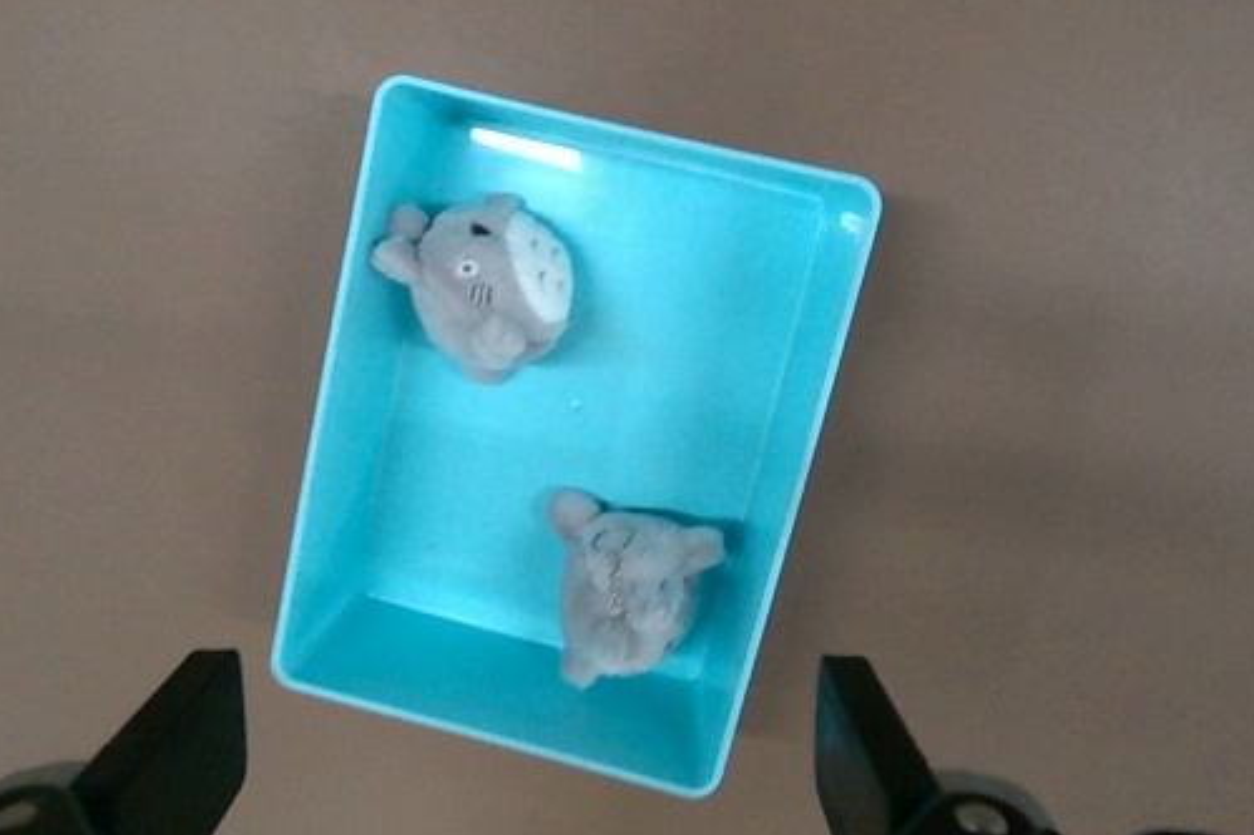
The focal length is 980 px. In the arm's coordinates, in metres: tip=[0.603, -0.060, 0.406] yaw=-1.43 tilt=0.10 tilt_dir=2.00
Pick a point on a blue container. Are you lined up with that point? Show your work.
Blue container: pixel (679, 396)
Spot straight below the gripper: (644, 366)
Offset right in the image ≈ 0.021 m
Offset up in the image ≈ -0.018 m
Image right, in the arm's axes = (cos(yaw), sin(yaw)) = (cos(-1.43), sin(-1.43)) = (0.140, -0.990)
Image up, in the arm's axes = (-sin(yaw), cos(yaw)) = (0.990, 0.140)
Move = offset right × image right + offset up × image up = 0.021 × (0.140, -0.990) + (-0.018) × (0.990, 0.140) = (-0.015, -0.023) m
Target = tip + move = (0.603, -0.060) + (-0.015, -0.023) = (0.588, -0.083) m
Length of the move = √((-0.015)² + (-0.023)²) = 0.027 m
Lined up (within 0.02 m)? 0.027 ≥ 0.02, so no
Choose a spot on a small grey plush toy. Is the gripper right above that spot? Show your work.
Small grey plush toy: pixel (486, 270)
Spot straight below the gripper: (644, 366)
Offset right in the image ≈ -0.074 m
Offset up in the image ≈ 0.060 m
Image right, in the arm's axes = (cos(yaw), sin(yaw)) = (cos(-1.43), sin(-1.43)) = (0.140, -0.990)
Image up, in the arm's axes = (-sin(yaw), cos(yaw)) = (0.990, 0.140)
Move = offset right × image right + offset up × image up = -0.074 × (0.140, -0.990) + 0.060 × (0.990, 0.140) = (0.049, 0.082) m
Target = tip + move = (0.603, -0.060) + (0.049, 0.082) = (0.652, 0.022) m
Length of the move = √(0.049² + 0.082²) = 0.096 m
Lined up (within 0.02 m)? 0.096 ≥ 0.02, so no
